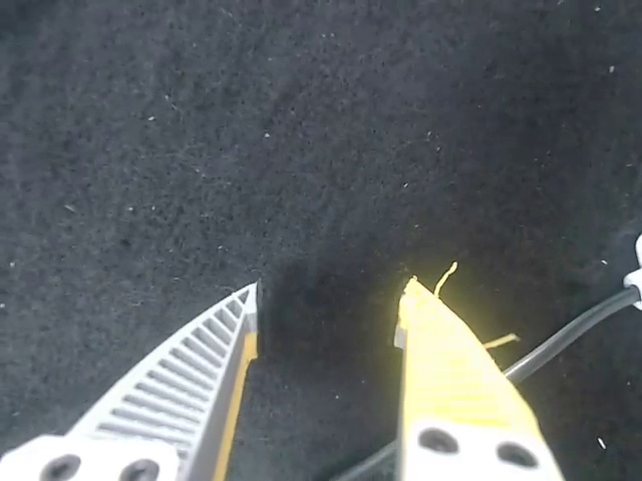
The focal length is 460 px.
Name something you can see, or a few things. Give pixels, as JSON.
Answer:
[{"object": "black cable", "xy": [572, 337]}]

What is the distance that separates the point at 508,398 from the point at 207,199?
0.296 feet

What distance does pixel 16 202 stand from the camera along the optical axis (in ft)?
0.424

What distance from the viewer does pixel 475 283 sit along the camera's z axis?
13.8cm

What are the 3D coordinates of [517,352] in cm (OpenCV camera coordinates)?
(6.4, 3.6, 14.1)

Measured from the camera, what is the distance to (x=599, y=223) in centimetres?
13.8

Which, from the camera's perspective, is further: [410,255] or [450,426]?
[410,255]

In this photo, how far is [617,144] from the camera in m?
0.135

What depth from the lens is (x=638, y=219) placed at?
5.43 inches

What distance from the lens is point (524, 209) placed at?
136 mm

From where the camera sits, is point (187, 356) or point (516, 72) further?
point (516, 72)

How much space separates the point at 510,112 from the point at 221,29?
0.280 feet

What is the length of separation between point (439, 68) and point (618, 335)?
9.9 cm

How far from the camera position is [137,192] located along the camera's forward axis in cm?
13.0

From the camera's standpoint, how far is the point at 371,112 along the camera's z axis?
0.429 feet

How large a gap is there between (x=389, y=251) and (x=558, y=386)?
0.069 metres

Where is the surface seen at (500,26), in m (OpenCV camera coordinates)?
(0.054, -0.059, 0.130)
